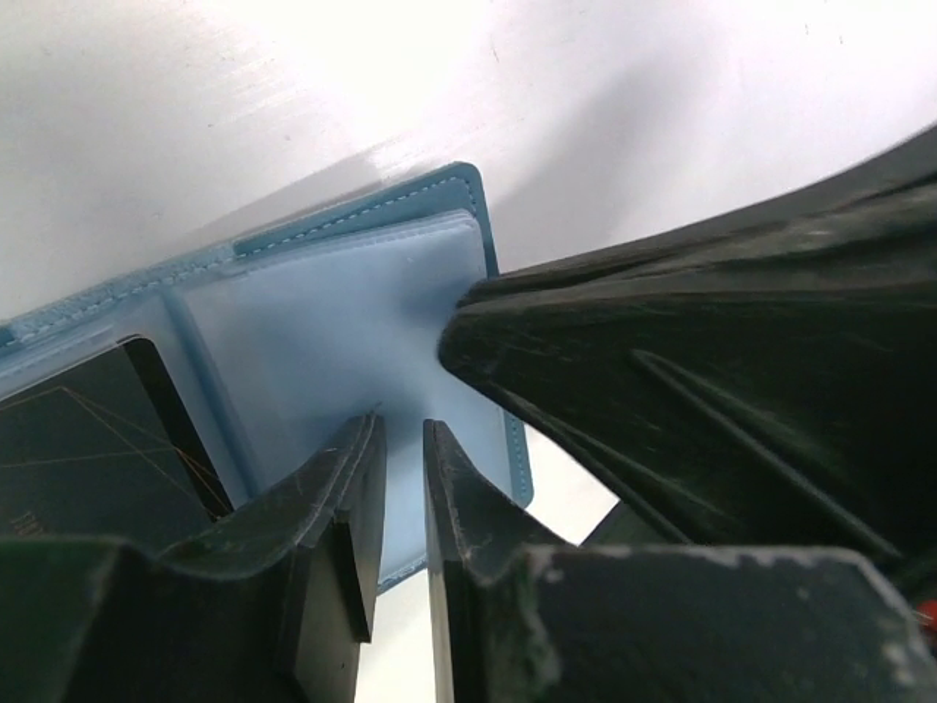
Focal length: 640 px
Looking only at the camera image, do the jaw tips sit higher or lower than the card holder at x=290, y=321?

lower

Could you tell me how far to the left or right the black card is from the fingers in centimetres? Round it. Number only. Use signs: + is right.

-6

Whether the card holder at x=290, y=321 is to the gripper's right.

no

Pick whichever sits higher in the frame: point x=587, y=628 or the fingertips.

the fingertips

